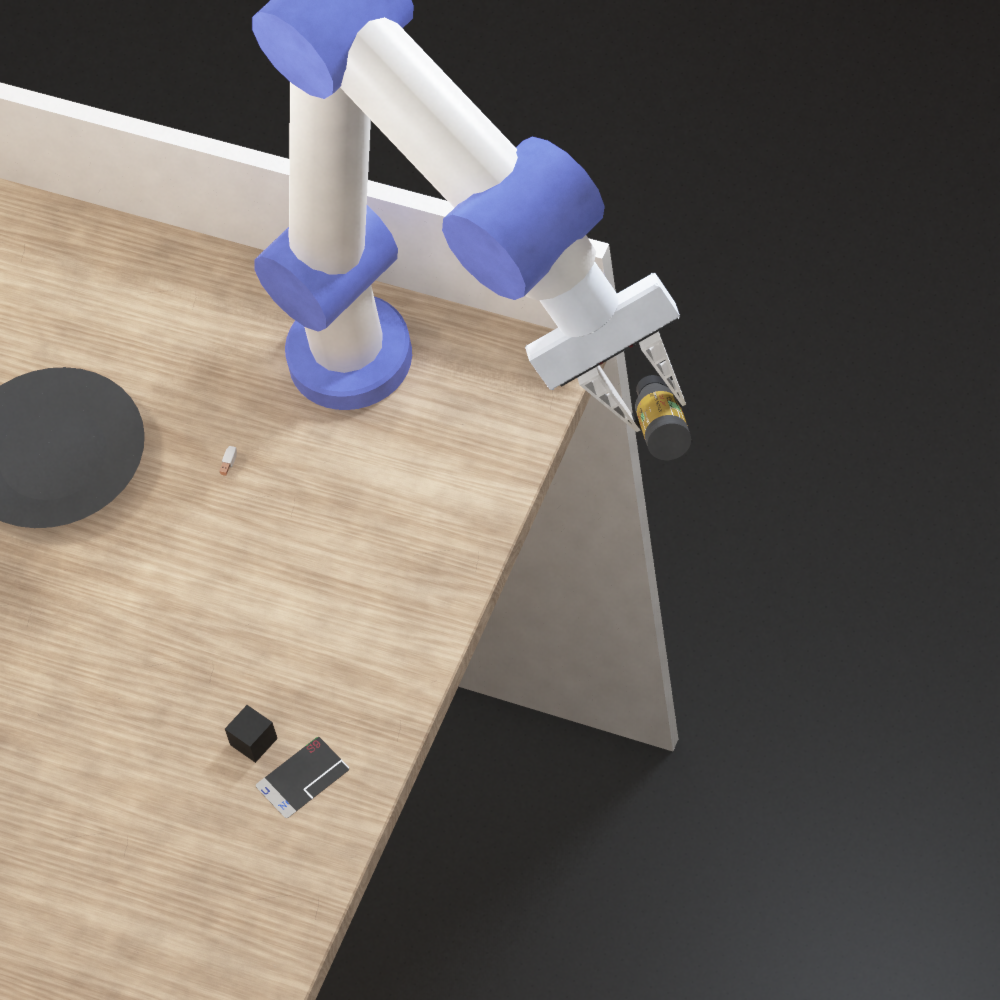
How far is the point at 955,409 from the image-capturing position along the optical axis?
17.585 ft

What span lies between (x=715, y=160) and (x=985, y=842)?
1.16 m

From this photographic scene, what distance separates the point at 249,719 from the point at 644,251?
1648mm

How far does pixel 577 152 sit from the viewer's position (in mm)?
5662

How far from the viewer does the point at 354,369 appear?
4.31m

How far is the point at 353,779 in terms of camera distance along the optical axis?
407.7 cm

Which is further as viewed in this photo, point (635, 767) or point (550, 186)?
point (635, 767)

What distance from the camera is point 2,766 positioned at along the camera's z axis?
413.0 centimetres

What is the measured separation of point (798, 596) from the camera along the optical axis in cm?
522.9

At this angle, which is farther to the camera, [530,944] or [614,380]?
[530,944]

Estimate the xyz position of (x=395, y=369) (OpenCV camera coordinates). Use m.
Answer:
(-0.115, -0.143, 4.306)

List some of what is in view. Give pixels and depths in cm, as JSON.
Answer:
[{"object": "bottle", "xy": [661, 419], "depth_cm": 382.9}, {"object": "card", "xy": [302, 777], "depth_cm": 408.3}]

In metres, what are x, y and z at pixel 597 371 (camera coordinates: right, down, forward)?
(0.095, -0.125, 3.818)

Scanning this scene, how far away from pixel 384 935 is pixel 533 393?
100.2cm

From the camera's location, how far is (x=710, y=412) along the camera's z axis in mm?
5400

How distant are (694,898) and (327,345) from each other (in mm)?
1093

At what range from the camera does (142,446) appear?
14.126ft

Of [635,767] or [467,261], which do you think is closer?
[467,261]
